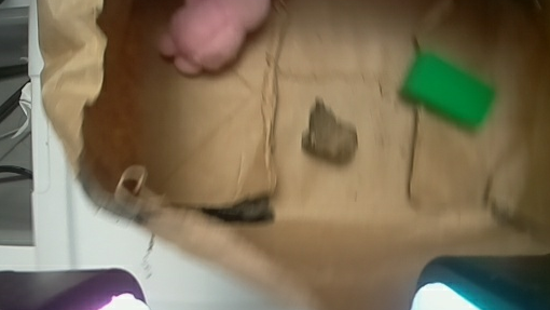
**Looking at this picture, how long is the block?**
6.8 centimeters.

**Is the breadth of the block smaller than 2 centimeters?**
No.

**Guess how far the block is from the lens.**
25.9 centimeters.

